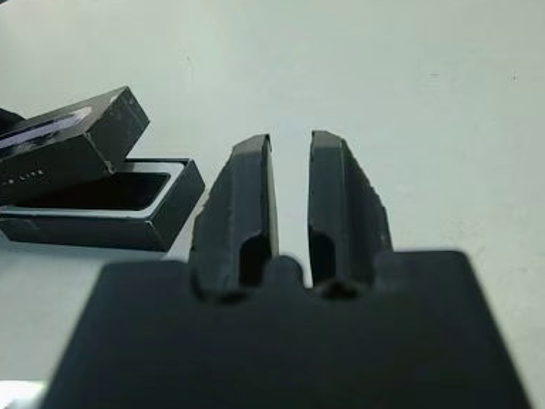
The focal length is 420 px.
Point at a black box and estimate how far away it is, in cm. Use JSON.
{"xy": [135, 208], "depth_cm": 20.5}
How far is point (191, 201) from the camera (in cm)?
22.5
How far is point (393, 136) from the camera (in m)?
0.245
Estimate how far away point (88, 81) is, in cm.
41.6
